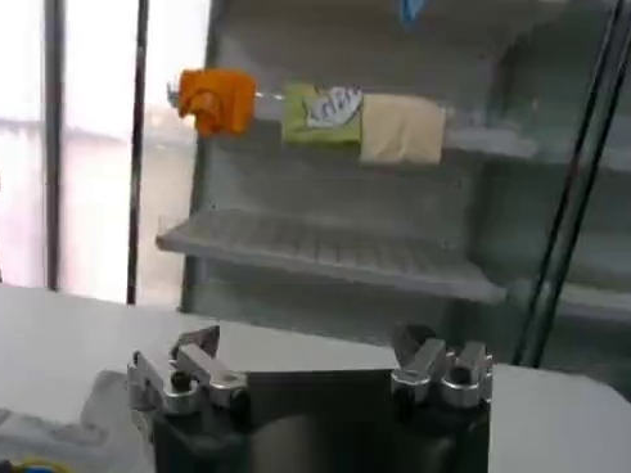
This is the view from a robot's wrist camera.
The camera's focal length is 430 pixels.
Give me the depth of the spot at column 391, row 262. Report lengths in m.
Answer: 1.153
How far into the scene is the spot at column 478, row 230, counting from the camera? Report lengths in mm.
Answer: 1367
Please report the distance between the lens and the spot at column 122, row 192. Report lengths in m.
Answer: 1.697
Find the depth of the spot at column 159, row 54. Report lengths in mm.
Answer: 1351
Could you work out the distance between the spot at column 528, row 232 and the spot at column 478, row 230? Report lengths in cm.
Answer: 18.6
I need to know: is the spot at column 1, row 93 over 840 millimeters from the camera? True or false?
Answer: True
